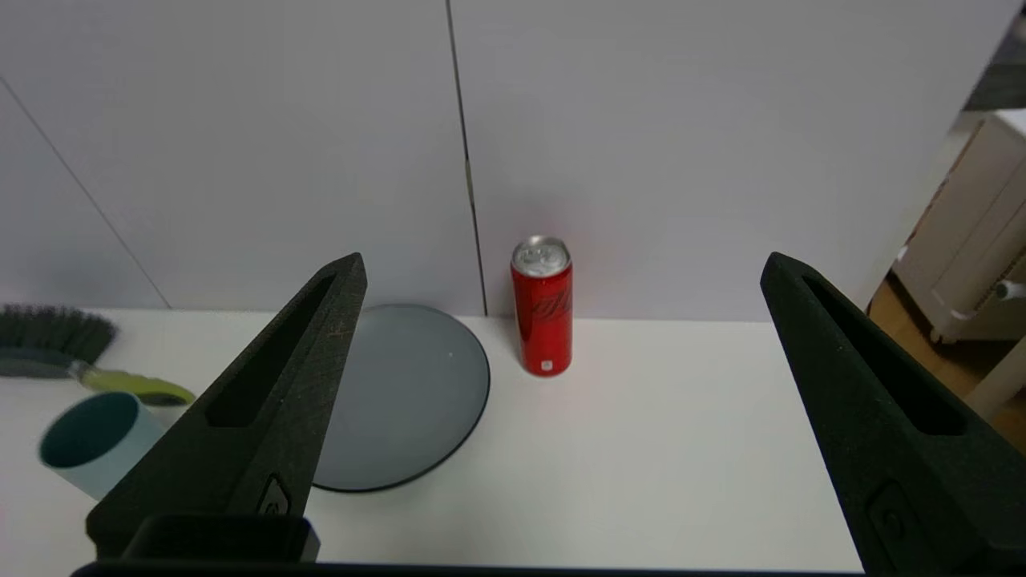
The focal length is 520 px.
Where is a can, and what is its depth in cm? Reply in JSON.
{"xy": [543, 306], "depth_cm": 48.2}
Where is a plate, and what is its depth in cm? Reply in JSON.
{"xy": [408, 393], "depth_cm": 55.1}
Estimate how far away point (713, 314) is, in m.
0.602
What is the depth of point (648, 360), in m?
0.576
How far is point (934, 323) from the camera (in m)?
1.412
